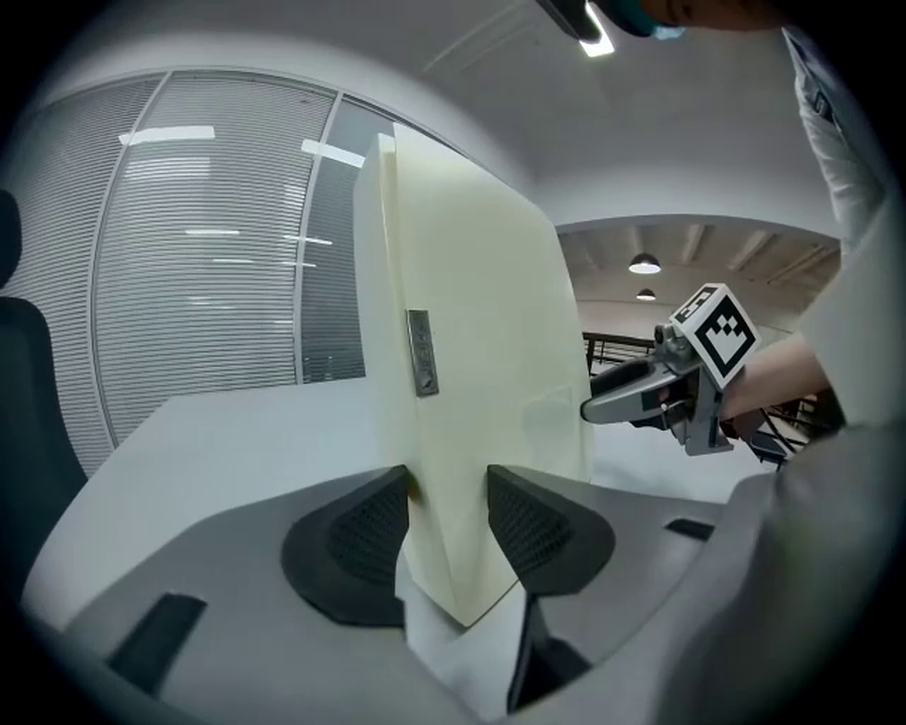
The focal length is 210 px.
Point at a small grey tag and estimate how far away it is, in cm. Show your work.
Pixel: (421, 354)
Edge pixels: (416, 311), (427, 395)
Size in the image = √((427 - 416)² + (395 - 311)²) = 85 px
Actual size ≈ 4.0 cm
Depth = focal length × actual size / size in the image = 210 × 4.0 / 85 = 9.9 cm
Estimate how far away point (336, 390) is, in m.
0.53
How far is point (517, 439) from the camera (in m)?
0.12
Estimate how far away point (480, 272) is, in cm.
12.0
